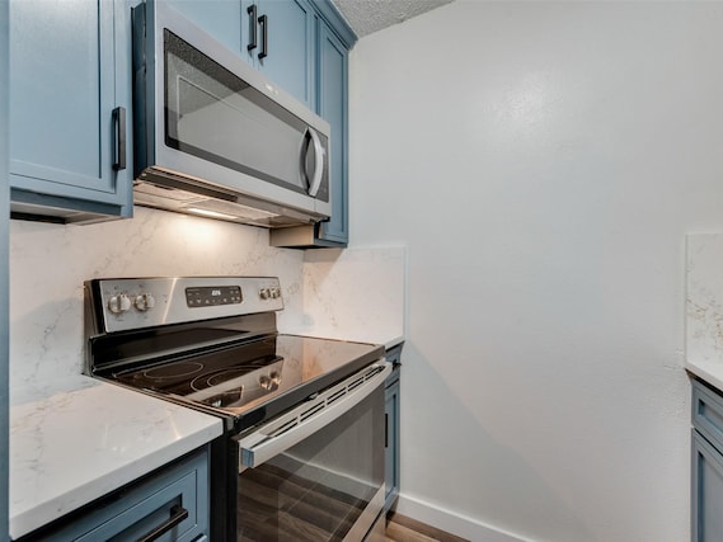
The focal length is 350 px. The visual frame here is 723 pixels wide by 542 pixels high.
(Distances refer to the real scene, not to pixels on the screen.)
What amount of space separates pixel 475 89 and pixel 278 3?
840mm

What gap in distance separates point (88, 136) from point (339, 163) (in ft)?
3.54

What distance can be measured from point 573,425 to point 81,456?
1.49 meters

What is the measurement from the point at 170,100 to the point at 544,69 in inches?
52.8

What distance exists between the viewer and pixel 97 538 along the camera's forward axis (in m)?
0.51

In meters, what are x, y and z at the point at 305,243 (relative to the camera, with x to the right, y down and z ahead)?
(-0.25, -0.13, 1.56)

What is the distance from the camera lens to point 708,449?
1.04m

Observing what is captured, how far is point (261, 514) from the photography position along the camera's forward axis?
2.43ft

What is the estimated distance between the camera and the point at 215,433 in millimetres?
659

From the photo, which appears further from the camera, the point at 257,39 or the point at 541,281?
the point at 541,281

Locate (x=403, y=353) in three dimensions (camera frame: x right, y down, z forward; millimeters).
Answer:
(194, 384, 1627)

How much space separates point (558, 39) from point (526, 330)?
1130 millimetres

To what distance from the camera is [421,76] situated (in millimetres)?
1598

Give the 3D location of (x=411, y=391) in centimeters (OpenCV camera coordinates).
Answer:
(23, 56, 161)

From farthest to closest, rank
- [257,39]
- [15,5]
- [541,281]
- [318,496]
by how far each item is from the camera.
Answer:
[541,281] > [257,39] > [318,496] > [15,5]

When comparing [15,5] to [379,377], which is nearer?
[15,5]

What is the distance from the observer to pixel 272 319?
1.58 m

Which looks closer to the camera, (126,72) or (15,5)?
(15,5)

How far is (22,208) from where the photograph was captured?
2.65 feet

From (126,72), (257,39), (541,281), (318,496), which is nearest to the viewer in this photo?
(126,72)

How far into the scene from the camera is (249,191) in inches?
41.1

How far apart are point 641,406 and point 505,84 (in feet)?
4.32

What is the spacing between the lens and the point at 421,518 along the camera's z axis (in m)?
1.56
